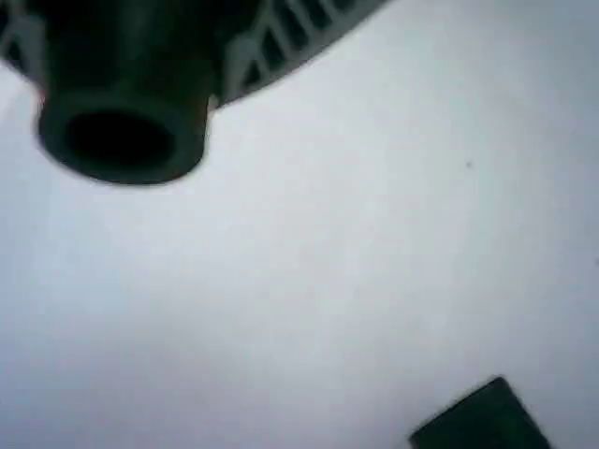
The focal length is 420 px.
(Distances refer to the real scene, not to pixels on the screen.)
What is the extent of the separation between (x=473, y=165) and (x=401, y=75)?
4.9 centimetres

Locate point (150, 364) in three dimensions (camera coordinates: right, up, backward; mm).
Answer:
(-78, -80, -232)

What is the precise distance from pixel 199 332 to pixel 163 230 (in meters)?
0.060

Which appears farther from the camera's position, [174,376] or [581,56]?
[174,376]

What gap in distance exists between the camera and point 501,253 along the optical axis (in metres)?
0.198

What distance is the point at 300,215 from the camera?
0.192m

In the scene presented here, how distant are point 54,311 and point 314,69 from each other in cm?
17.6

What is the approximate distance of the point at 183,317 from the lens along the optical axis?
0.218 m

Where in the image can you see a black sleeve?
(484, 420)

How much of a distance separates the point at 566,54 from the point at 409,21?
0.203 feet

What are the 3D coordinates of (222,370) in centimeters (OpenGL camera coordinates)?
(-3.9, -8.4, -23.3)

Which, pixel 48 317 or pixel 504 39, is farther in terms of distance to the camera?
pixel 48 317

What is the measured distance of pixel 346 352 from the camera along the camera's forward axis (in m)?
0.225

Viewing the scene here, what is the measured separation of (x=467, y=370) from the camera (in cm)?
22.8

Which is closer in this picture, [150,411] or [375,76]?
[375,76]

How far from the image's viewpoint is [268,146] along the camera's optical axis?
179mm

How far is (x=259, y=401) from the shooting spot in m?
0.242

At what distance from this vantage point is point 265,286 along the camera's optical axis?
8.23 inches
